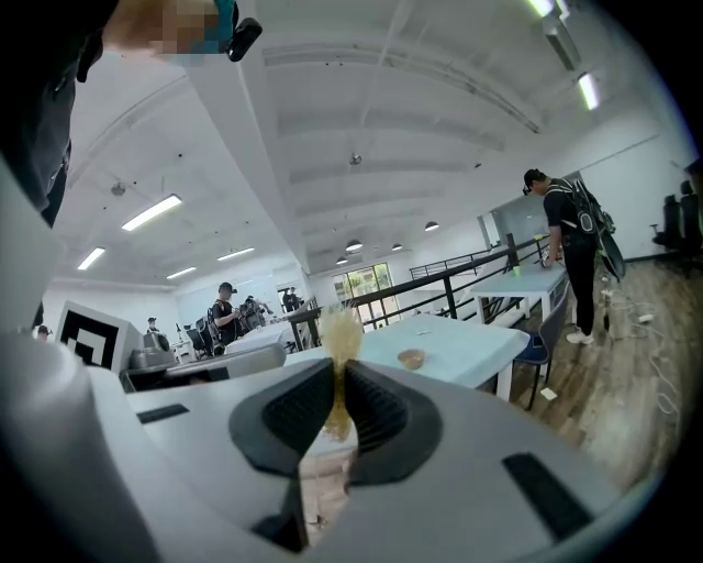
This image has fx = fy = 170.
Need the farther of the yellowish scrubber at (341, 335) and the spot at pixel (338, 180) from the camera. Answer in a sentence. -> Between the yellowish scrubber at (341, 335) and the spot at pixel (338, 180), the object deeper in the scene is the spot at pixel (338, 180).
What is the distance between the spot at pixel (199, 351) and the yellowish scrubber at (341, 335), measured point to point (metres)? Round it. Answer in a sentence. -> Going straight from the spot at pixel (199, 351) to the yellowish scrubber at (341, 335) covers 5.9 meters.
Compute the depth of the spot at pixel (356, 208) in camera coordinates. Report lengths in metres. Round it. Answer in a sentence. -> Relative to the camera, the spot at pixel (356, 208) sits at a depth of 5.1 meters.
